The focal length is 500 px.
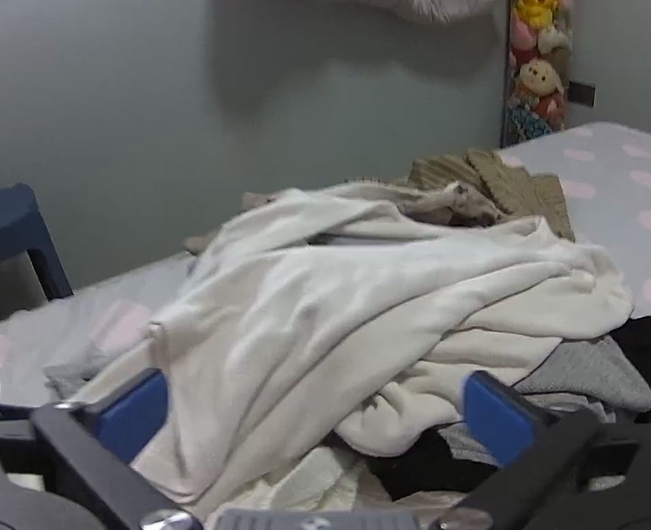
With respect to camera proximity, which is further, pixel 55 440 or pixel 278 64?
pixel 278 64

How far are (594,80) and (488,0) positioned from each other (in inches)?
24.59

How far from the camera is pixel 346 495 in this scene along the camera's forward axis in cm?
26.5

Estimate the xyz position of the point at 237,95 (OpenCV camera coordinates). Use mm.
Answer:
(-242, -466, 1327)

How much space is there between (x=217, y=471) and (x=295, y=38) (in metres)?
1.32

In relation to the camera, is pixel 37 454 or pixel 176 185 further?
pixel 176 185

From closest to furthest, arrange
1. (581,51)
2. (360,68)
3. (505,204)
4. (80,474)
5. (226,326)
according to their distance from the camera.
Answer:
(80,474)
(226,326)
(505,204)
(360,68)
(581,51)

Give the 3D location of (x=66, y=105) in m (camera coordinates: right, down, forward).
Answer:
(-0.624, -0.382, 1.063)

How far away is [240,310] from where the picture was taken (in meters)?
0.34

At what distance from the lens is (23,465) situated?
7.3 cm

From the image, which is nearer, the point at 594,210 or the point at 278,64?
the point at 594,210

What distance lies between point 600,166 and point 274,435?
78.2 centimetres

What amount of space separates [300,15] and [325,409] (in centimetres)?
131.3

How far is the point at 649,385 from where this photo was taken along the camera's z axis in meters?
0.32

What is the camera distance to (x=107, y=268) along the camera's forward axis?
52.10 inches

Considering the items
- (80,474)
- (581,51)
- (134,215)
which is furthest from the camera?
(581,51)

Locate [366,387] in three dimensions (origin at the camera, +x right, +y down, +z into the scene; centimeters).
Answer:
(2.3, 6.9, 27.8)

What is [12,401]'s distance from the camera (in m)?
0.38

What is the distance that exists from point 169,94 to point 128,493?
1.30 metres

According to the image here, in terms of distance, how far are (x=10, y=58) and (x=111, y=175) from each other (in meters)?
0.41

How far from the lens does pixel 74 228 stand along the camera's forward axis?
1212 mm

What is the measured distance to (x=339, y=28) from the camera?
1.41 m

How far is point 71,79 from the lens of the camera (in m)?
1.04
